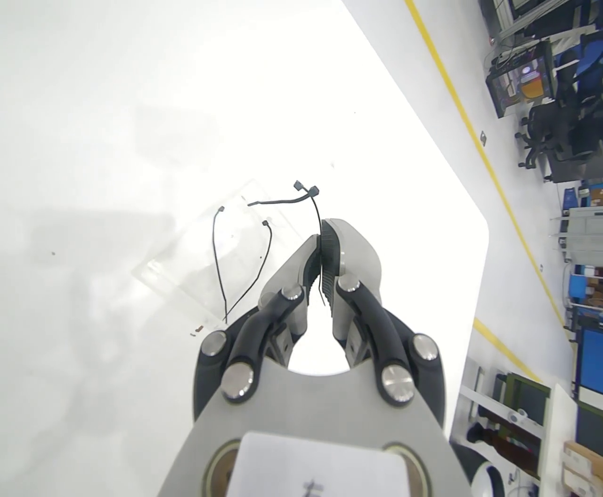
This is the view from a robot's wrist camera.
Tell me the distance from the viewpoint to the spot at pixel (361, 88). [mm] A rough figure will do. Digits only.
274
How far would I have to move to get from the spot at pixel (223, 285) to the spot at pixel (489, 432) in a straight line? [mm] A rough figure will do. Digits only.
3084
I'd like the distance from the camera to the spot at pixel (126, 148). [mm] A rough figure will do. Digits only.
146
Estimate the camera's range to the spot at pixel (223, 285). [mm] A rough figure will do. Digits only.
181
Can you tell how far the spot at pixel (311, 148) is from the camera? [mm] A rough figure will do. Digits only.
231
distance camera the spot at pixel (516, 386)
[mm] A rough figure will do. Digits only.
2212
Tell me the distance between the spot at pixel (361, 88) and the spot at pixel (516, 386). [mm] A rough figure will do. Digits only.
3331
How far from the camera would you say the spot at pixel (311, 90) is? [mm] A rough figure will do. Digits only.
231
